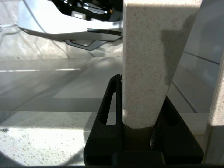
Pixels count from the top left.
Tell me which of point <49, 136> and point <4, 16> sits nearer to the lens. Point <49, 136>
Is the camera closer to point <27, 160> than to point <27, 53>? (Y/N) Y
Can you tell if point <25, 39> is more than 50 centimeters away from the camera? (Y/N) Y
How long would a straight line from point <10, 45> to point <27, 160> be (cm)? Approximately 110.2 centimeters
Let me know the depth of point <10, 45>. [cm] Approximately 103.9 centimeters
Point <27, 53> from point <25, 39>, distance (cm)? Approximately 9.0 centimeters
